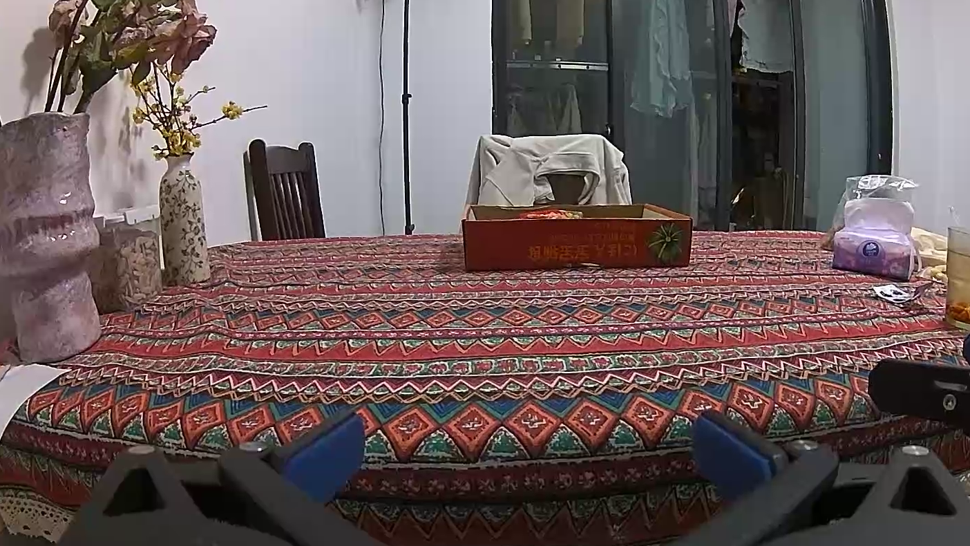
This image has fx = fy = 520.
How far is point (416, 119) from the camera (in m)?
2.075
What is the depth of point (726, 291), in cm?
57.6
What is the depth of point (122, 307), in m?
0.491
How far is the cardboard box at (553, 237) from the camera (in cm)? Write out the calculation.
True span ≈ 31.7 cm
Edge pixels: (463, 238), (691, 236)
Span in the image = sqrt((691 - 463)^2 + (238 - 236)^2) = 228 px
Depth = focal length * true span / span in the image = 520 * 31.7 / 228 = 72.3 cm
